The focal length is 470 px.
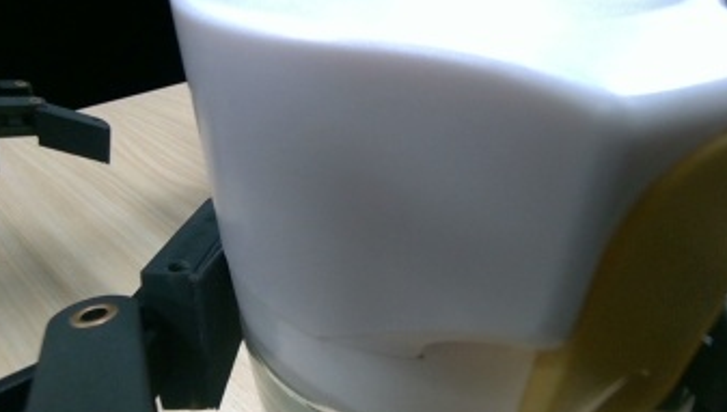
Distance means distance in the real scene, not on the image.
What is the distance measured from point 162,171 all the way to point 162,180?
0.014 m

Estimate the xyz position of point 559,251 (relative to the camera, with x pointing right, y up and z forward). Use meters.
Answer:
(0.021, -0.005, 0.050)

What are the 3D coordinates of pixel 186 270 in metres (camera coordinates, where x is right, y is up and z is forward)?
(-0.027, -0.010, 0.072)

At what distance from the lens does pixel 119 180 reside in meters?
0.359

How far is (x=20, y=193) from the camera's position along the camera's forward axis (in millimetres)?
339

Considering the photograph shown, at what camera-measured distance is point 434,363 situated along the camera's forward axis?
0.063m

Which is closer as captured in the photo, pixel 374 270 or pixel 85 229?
pixel 374 270

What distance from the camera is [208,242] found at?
79 millimetres

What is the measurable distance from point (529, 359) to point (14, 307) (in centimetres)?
28.7

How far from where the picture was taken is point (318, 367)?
0.225 ft

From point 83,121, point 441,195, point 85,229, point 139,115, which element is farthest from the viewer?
point 139,115

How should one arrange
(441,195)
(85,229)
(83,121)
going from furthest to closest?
(85,229)
(83,121)
(441,195)

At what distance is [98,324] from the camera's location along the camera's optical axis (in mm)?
66

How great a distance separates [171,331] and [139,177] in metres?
0.327

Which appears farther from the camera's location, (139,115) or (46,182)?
(139,115)

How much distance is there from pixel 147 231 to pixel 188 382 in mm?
260

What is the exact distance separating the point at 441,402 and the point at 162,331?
43mm

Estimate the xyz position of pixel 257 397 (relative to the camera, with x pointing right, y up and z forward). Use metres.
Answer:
(-0.048, -0.088, 0.218)

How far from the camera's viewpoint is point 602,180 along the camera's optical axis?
0.149ft

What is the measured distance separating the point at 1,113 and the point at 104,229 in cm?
10.3

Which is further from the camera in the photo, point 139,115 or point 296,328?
point 139,115

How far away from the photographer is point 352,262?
5.7cm

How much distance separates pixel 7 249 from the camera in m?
0.290
